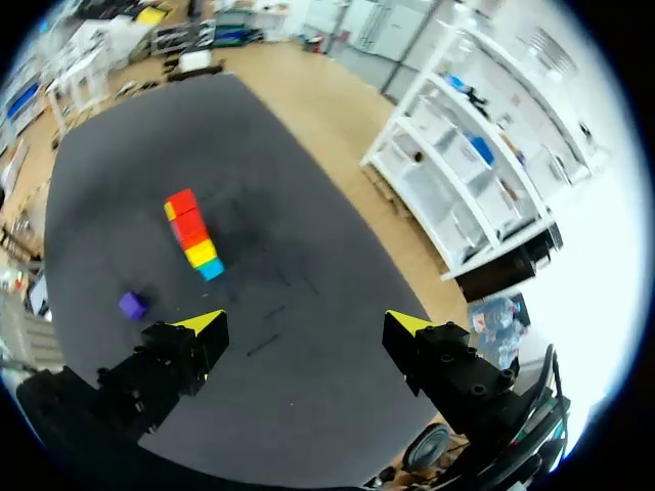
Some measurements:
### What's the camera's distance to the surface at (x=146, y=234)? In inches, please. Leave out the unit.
11.3

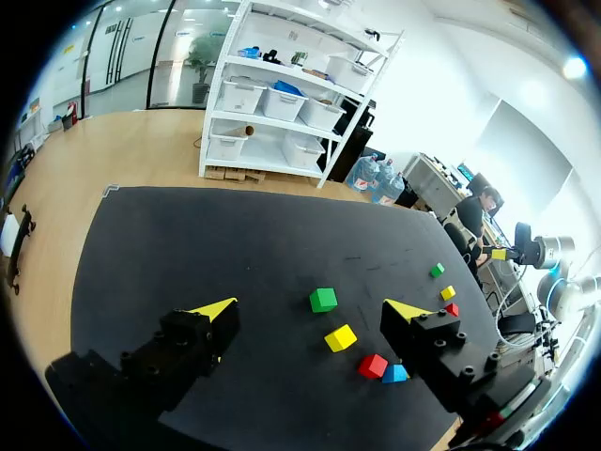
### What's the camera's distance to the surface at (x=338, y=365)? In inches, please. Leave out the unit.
9.7

